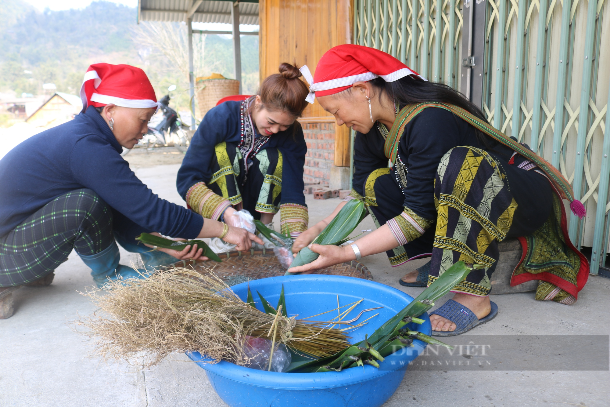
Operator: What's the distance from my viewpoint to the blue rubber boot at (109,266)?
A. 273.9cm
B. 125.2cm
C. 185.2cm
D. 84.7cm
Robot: C.
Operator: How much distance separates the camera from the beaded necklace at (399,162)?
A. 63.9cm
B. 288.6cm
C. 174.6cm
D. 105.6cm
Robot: C.
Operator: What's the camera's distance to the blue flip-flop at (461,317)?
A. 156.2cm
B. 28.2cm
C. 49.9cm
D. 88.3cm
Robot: A.
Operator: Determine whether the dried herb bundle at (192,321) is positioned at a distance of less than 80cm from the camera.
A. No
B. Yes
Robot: A.
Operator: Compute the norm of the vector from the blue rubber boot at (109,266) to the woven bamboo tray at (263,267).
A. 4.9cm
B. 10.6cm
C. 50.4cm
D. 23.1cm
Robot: C.
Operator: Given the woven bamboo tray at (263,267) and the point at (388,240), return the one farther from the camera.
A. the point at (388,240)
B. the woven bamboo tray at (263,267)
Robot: B.
